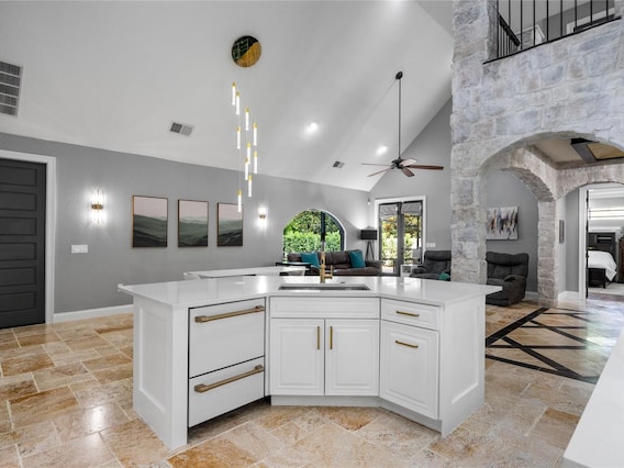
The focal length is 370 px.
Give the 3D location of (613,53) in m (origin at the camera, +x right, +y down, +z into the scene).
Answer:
(2.66, -1.60, 3.28)

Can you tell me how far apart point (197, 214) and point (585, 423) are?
6.52 metres

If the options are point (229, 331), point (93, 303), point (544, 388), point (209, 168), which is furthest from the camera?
point (209, 168)

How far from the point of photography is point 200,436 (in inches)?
89.5

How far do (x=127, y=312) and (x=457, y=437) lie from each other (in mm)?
5188

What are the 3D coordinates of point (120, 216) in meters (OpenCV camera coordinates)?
(-2.98, -0.26, 5.75)

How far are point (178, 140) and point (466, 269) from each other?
4.77 metres

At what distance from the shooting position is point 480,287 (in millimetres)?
2721

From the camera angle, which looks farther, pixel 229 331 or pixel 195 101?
pixel 195 101

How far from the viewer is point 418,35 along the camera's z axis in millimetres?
6618

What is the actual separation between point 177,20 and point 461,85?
137 inches

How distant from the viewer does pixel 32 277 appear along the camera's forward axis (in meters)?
5.01

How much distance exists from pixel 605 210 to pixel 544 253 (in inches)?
201

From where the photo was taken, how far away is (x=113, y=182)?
18.6 feet

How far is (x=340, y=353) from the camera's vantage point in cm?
255

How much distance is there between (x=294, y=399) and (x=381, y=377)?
642 millimetres

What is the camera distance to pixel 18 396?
9.42 ft

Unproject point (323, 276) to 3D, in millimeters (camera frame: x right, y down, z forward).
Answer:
(94, 346, 3029)

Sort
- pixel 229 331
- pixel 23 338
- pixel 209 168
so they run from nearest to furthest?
1. pixel 229 331
2. pixel 23 338
3. pixel 209 168

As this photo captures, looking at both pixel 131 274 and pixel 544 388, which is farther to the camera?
pixel 131 274

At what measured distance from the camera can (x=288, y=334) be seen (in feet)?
8.37

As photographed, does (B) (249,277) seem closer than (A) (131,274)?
Yes

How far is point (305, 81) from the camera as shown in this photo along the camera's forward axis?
20.5 feet
